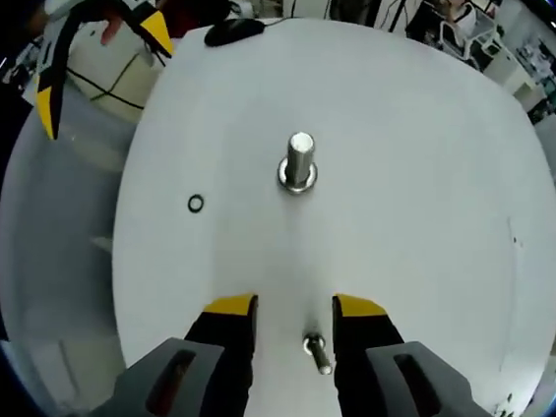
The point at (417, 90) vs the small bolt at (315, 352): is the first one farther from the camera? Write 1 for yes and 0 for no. 1
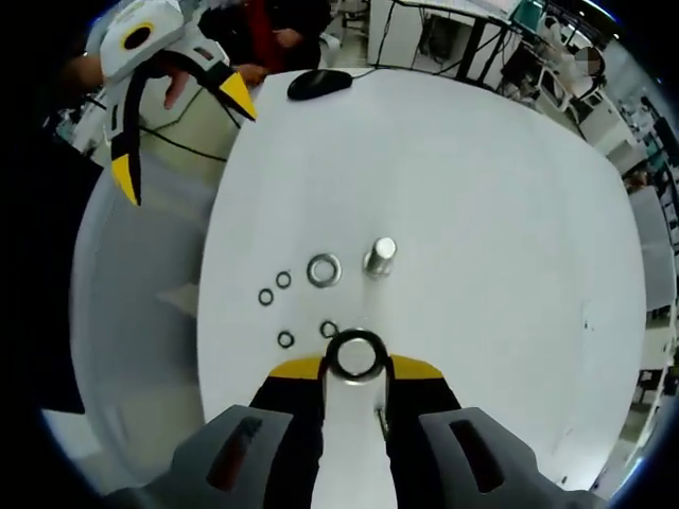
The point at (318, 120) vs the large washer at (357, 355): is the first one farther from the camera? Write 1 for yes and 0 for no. 1
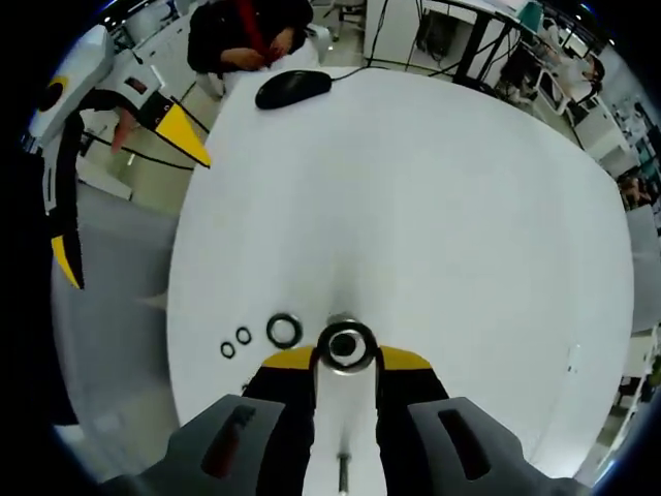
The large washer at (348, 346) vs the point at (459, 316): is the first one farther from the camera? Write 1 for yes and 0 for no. 0
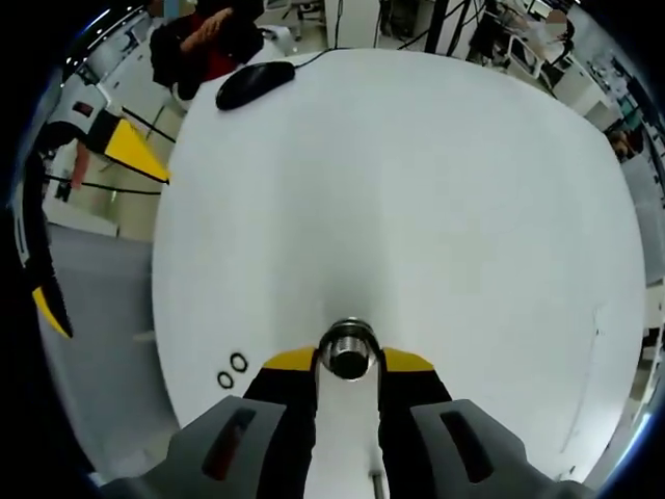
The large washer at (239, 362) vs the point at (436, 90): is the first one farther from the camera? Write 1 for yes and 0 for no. 0
